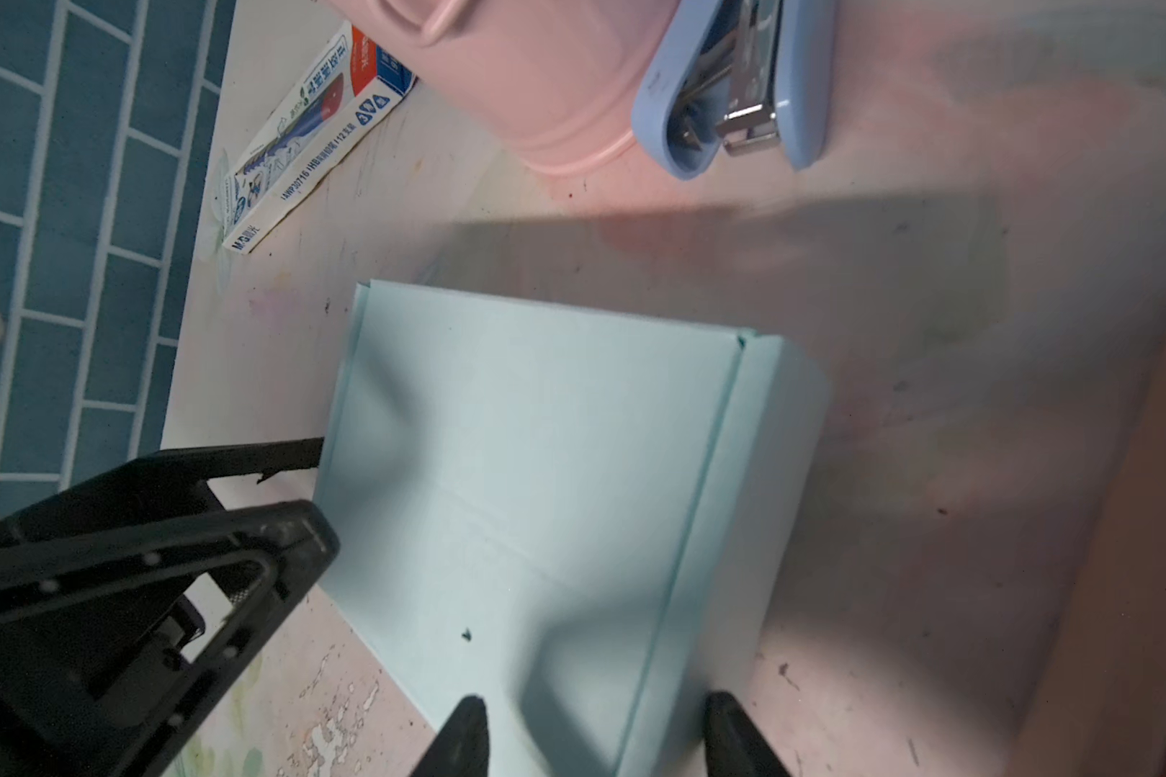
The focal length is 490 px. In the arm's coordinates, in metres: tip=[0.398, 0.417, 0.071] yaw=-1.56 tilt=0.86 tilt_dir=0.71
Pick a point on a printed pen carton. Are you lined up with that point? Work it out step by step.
Printed pen carton: at (312, 139)
Going straight down, the gripper lands at: (584, 719)
Offset right in the image ~ -0.200 m
Offset up in the image ~ 0.227 m
Image right, in the arm's axes = (cos(yaw), sin(yaw)) = (cos(-1.56), sin(-1.56)) = (0.011, -1.000)
Image up, in the arm's axes = (-sin(yaw), cos(yaw)) = (1.000, 0.011)
Move = offset right * image right + offset up * image up = -0.200 * (0.011, -1.000) + 0.227 * (1.000, 0.011) = (0.225, 0.202) m
Target = tip + move = (0.398, 0.417) + (0.225, 0.202) = (0.623, 0.619) m
Distance to move = sqrt(0.225**2 + 0.202**2) = 0.302 m
Lined up (within 0.02 m)? 0.302 >= 0.02, so no
